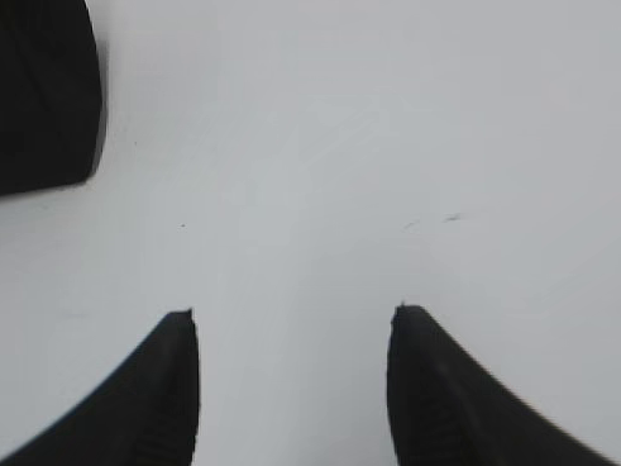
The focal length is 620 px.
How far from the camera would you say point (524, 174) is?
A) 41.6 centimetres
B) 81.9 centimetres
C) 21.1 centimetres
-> A
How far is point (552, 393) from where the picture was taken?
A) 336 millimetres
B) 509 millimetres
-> A
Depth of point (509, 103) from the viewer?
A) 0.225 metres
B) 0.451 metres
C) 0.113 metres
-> B
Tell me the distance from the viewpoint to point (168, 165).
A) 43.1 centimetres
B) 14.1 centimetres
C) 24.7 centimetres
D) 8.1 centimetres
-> A
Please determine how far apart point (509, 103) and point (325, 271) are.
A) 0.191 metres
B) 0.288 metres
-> A
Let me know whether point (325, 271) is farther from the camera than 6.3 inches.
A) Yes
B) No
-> A
